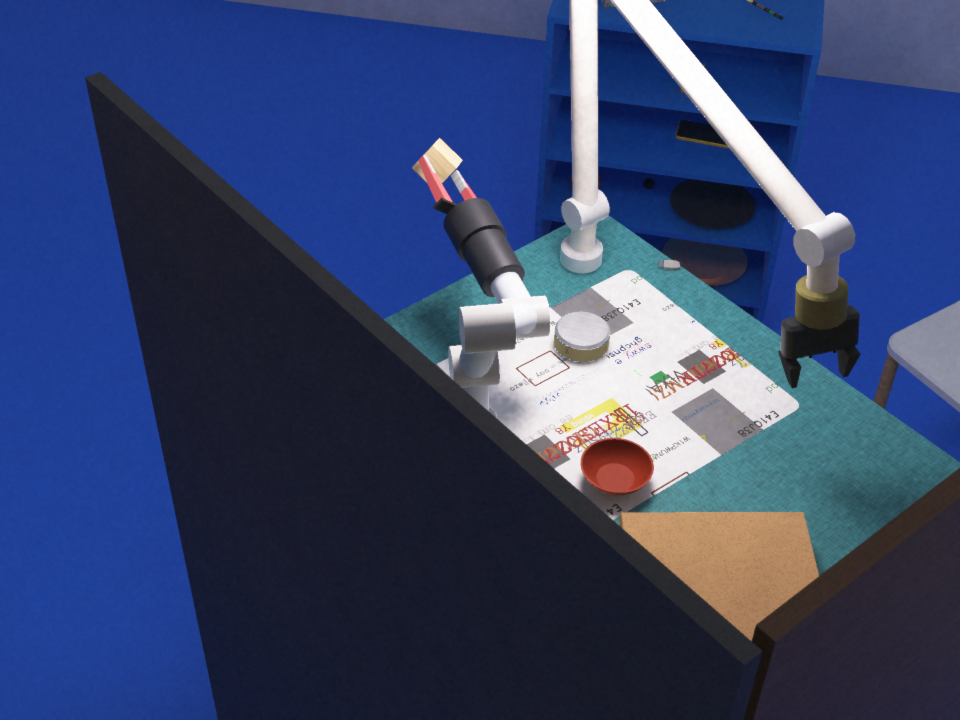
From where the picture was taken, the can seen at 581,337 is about 2.10 meters away.
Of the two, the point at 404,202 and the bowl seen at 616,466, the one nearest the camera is the bowl seen at 616,466.
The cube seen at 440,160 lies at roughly 2.11 meters from the camera.
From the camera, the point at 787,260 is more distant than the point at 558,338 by 1.68 meters.
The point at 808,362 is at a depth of 2.12 meters.
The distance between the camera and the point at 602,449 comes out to 1.96 meters.
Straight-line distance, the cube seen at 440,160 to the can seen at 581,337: 0.34 meters.
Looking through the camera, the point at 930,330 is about 2.91 meters away.
